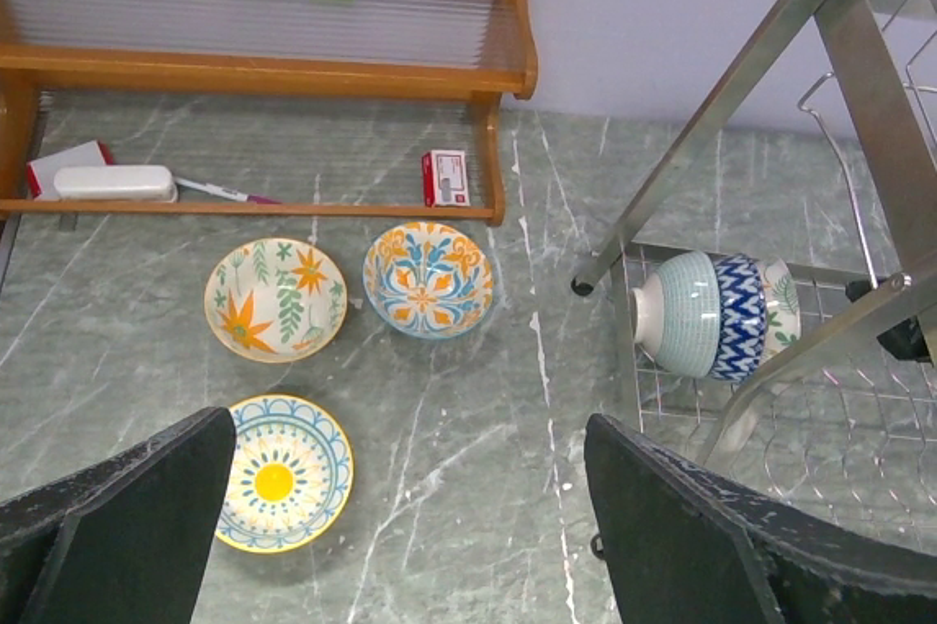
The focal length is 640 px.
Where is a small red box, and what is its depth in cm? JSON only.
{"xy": [443, 172], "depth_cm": 67.1}
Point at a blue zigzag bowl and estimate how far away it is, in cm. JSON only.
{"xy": [743, 298], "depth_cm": 51.9}
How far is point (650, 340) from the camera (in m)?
0.56
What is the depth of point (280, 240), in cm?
57.7
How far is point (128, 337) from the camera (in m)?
0.57
